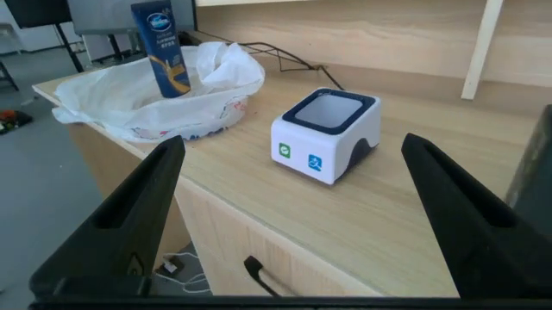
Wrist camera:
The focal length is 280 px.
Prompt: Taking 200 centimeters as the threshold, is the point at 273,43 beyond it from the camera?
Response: No

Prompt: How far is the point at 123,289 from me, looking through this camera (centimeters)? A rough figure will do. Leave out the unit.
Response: 6

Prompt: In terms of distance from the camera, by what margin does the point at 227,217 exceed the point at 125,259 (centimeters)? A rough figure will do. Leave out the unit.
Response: 27

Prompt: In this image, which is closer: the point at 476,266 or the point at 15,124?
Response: point at 476,266

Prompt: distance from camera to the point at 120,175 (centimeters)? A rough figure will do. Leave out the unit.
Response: 116

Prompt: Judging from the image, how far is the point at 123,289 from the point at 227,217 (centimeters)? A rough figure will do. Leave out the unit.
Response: 29

